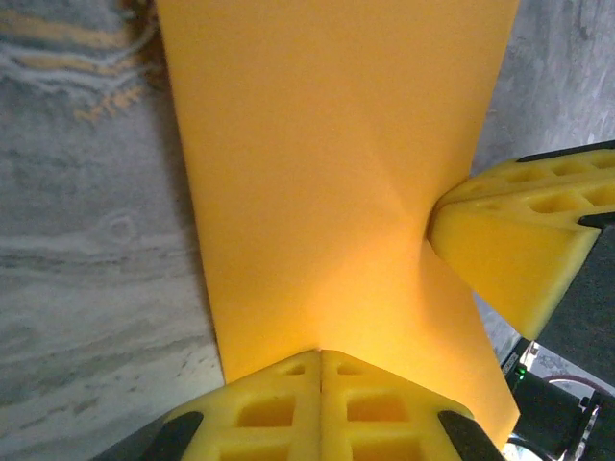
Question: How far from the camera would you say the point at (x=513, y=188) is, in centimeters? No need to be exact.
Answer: about 11 centimeters

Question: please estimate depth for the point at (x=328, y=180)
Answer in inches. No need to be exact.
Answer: about 3 inches

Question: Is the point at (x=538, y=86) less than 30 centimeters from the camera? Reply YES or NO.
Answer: YES

